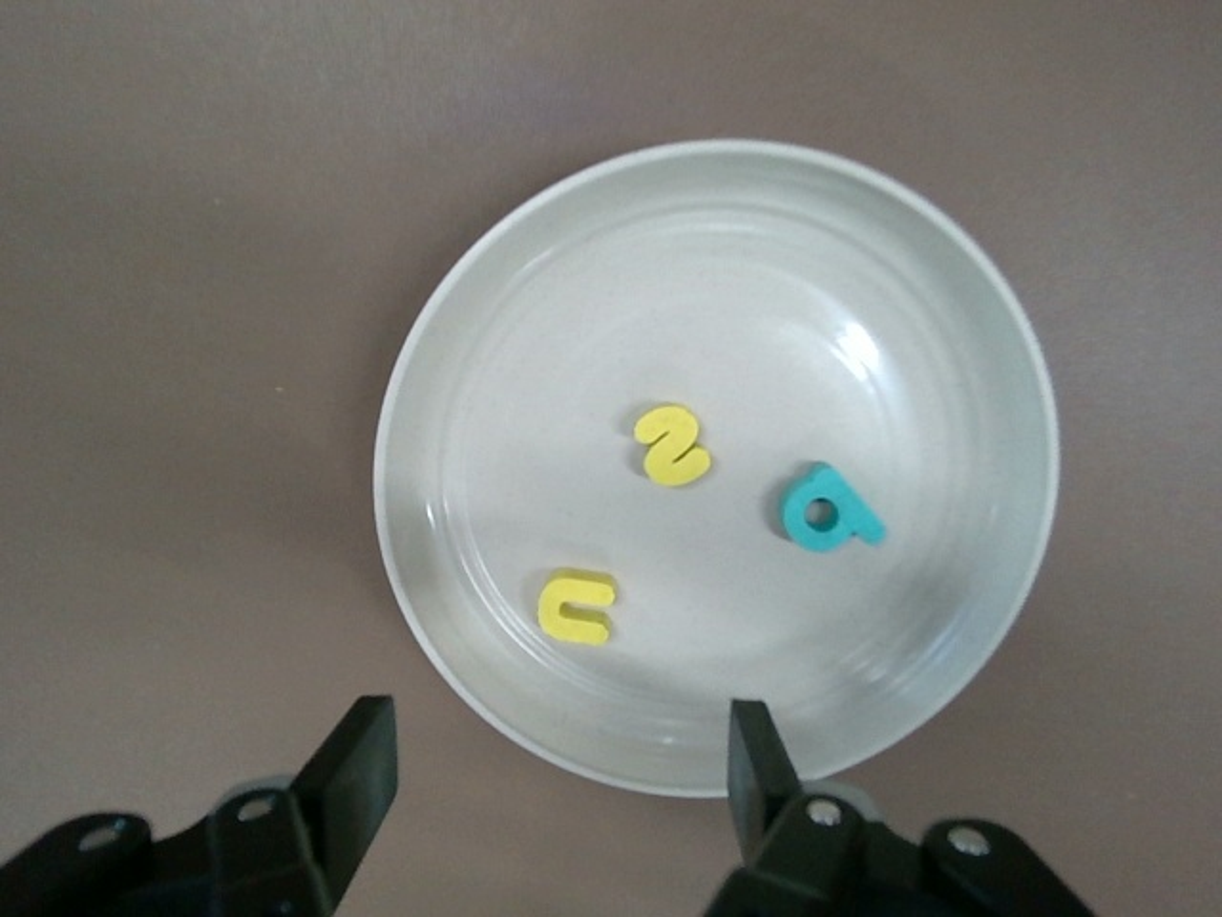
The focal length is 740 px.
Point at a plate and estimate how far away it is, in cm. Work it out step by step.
Location: (770, 287)
Edges: (376, 523), (1052, 409)
Span in the image = √((1052 − 376)² + (523 − 409)²) = 686 px
True span ≈ 20.1 cm
Depth = focal length × true span ÷ span in the image = 740 × 20.1 ÷ 686 = 21.7 cm
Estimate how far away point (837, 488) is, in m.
0.230
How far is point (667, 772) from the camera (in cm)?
24.3
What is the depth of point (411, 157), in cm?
21.3
